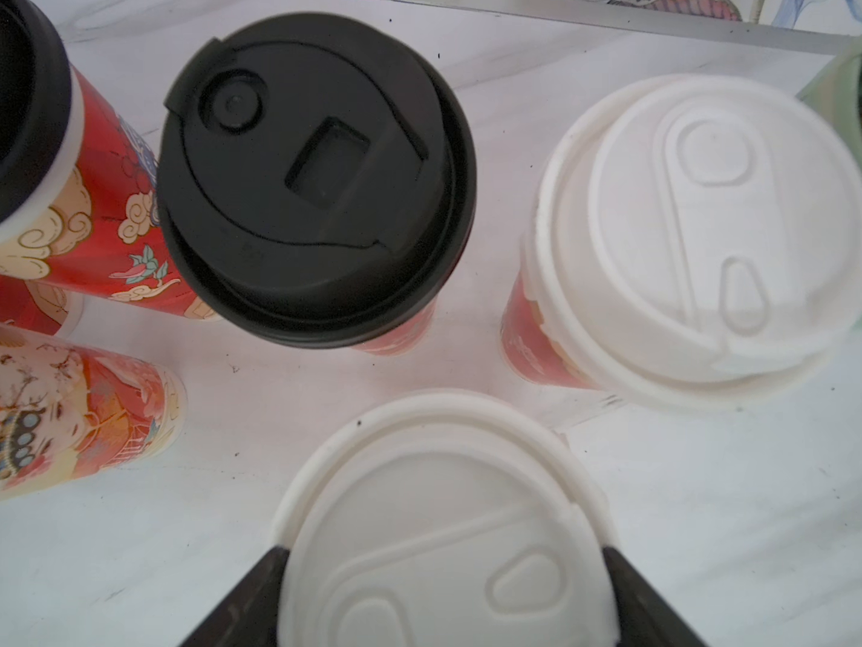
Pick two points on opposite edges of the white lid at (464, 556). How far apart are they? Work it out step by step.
True span ≈ 6.5 cm
Edges: (290, 556), (600, 556)
Span in the image = 600 - 290 = 310 px
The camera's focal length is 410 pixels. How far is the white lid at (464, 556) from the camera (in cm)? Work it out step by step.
Distance from the camera = focal length × true span / span in the image = 410 × 6.5 / 310 = 8.6 cm
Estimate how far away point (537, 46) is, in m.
0.309
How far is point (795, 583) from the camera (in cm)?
25.5
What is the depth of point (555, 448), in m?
0.095
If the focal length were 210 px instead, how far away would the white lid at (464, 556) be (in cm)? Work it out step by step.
Distance from the camera = focal length × true span / span in the image = 210 × 6.5 / 310 = 4.4 cm
